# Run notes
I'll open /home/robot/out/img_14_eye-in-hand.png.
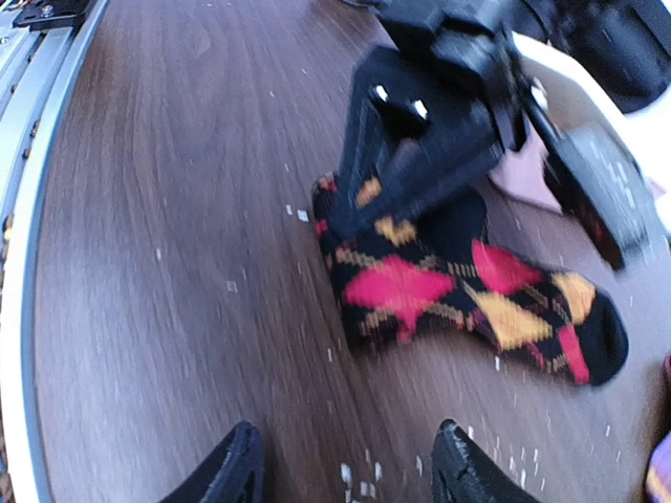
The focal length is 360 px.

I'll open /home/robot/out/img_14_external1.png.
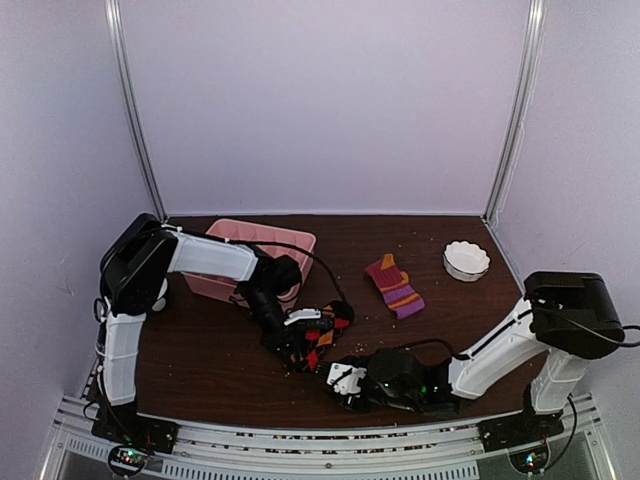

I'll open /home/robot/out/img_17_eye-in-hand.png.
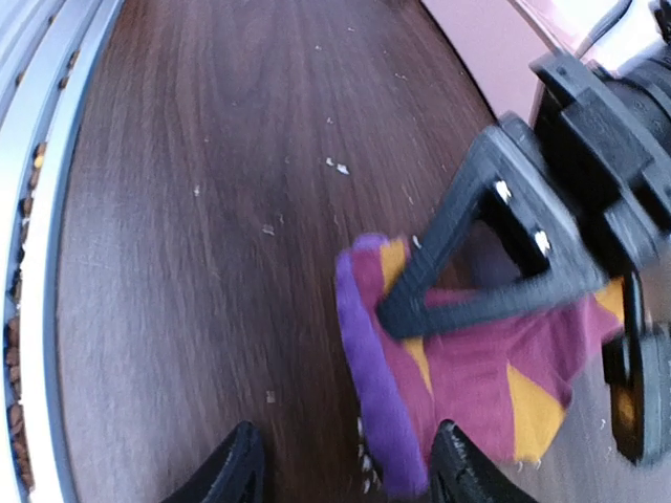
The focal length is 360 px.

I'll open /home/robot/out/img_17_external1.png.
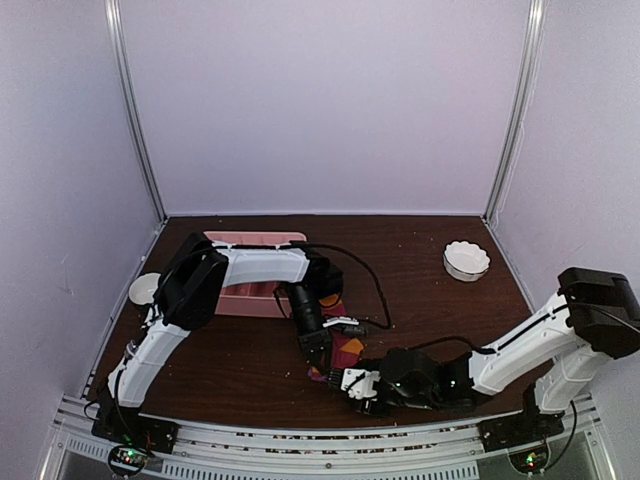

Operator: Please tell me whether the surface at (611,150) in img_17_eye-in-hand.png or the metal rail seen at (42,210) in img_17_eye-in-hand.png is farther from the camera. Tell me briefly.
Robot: I'd go with the metal rail seen at (42,210) in img_17_eye-in-hand.png.
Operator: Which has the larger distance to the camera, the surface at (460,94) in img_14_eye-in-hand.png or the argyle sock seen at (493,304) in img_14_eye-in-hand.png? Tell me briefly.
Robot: The argyle sock seen at (493,304) in img_14_eye-in-hand.png lies farther out.
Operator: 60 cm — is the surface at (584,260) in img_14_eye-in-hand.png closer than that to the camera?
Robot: Yes
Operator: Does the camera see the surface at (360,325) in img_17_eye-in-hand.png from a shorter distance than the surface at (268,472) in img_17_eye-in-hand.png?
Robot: No
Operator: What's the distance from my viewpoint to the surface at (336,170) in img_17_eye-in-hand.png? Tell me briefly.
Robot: About 16.8 cm from the camera.
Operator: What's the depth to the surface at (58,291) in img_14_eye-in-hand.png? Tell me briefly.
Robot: That's 10.8 cm.
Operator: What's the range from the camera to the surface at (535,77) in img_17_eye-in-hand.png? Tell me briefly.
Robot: About 22.0 cm from the camera.
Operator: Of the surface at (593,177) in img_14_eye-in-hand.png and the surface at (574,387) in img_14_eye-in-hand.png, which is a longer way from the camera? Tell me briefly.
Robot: The surface at (574,387) in img_14_eye-in-hand.png is farther.
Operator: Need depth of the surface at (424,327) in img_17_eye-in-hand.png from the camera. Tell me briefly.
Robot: I'd estimate 12.2 cm.
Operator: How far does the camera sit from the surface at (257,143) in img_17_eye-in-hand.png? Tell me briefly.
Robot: The surface at (257,143) in img_17_eye-in-hand.png sits about 15.8 cm away.
